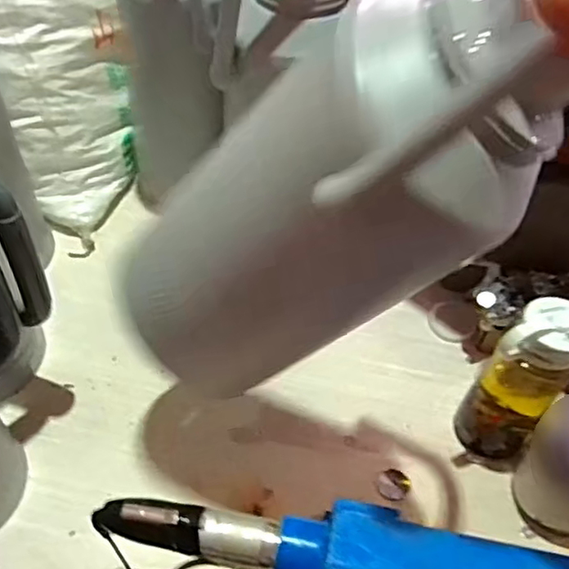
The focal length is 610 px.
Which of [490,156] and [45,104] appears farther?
[45,104]

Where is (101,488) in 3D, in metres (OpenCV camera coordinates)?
(-0.197, 0.221, 0.622)

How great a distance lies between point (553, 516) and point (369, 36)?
1.722 ft

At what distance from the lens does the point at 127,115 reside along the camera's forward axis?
3.027 ft

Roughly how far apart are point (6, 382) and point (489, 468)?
56.4 centimetres

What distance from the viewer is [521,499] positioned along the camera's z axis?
25.42 inches

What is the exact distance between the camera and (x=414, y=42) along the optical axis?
340 mm

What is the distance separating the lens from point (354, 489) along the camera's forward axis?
2.109 feet

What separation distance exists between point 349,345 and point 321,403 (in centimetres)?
9.1

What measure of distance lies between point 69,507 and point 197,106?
0.481 meters

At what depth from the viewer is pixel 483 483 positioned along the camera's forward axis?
0.662 m

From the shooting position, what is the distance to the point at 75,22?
854 mm

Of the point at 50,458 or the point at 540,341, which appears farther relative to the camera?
the point at 50,458

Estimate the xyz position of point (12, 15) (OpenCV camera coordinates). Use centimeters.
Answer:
(-32.6, -30.5, 82.0)

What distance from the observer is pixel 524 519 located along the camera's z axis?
634mm

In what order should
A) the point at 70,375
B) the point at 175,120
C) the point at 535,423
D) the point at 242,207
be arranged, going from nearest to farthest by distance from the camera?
the point at 242,207, the point at 535,423, the point at 70,375, the point at 175,120

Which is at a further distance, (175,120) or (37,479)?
(175,120)

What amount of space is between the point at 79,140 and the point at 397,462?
603mm

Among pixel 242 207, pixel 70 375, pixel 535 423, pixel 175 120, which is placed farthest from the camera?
pixel 175 120

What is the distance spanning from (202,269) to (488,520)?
41.7 centimetres

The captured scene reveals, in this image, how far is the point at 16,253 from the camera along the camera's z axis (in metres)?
0.560

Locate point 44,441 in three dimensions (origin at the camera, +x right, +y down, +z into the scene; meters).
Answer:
(-0.269, 0.178, 0.656)

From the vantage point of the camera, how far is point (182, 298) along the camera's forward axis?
49.1 cm
